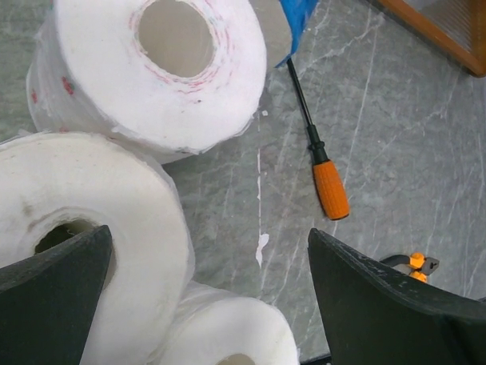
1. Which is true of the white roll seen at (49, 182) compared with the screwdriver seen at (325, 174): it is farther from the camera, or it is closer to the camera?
closer
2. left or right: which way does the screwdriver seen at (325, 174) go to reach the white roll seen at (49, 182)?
left
